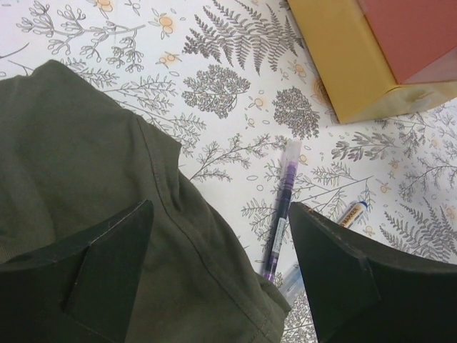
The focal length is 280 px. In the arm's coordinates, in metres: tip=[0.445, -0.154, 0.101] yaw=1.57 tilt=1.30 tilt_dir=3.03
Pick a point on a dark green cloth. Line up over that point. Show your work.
Dark green cloth: pixel (81, 158)
Where the gripper would land: (199, 222)
Gap right in the picture: about -0.077 m
Gap up in the picture: about 0.036 m
Picture right, in the arm's axes = (cos(yaw), sin(yaw)) = (cos(1.57), sin(1.57)) = (0.001, 1.000)
Picture up, in the arm's axes = (-sin(yaw), cos(yaw)) = (-1.000, 0.001)
Move = gap right * picture right + gap up * picture up = -0.077 * (0.001, 1.000) + 0.036 * (-1.000, 0.001) = (-0.036, -0.077) m
Goal = tip + move = (0.445, -0.154) + (-0.036, -0.077) = (0.409, -0.231) m
Length of the move = sqrt((-0.036)^2 + (-0.077)^2) = 0.085 m
Already lined up (within 0.02 m)? 0.085 >= 0.02, so no
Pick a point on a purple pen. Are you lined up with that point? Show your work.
Purple pen: pixel (294, 146)
Where the gripper would land: (199, 222)
Gap right in the picture: about 0.102 m
Gap up in the picture: about 0.091 m
Picture right, in the arm's axes = (cos(yaw), sin(yaw)) = (cos(1.57), sin(1.57)) = (0.001, 1.000)
Picture up, in the arm's axes = (-sin(yaw), cos(yaw)) = (-1.000, 0.001)
Move = gap right * picture right + gap up * picture up = 0.102 * (0.001, 1.000) + 0.091 * (-1.000, 0.001) = (-0.091, 0.102) m
Goal = tip + move = (0.445, -0.154) + (-0.091, 0.102) = (0.354, -0.052) m
Length of the move = sqrt((-0.091)^2 + 0.102^2) = 0.137 m
Lined up (within 0.02 m)? 0.137 >= 0.02, so no
